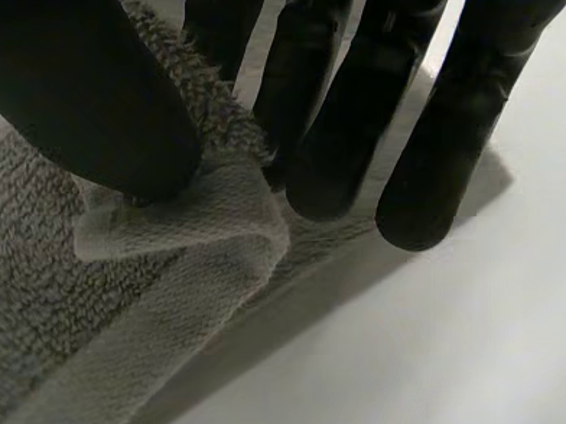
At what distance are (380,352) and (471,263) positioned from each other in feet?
0.26

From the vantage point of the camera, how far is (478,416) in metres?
0.29

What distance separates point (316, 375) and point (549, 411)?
0.13 m

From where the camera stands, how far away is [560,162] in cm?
36.7

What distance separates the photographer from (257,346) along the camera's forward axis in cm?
27.4

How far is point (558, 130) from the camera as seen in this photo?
0.38 meters

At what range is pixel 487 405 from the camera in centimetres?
29.4

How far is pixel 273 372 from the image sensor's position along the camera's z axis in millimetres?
271

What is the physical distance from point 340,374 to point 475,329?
83 millimetres

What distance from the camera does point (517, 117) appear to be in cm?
37.0

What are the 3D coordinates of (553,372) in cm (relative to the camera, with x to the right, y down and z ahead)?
(14.4, 8.6, 31.1)

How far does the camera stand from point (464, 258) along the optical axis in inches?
12.78

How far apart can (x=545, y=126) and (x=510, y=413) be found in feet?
0.60

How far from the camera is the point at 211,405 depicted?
25.8cm

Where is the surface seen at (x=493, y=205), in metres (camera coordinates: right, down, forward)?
(0.122, -0.004, 0.341)

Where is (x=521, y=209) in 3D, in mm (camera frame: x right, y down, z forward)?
(140, -1, 346)
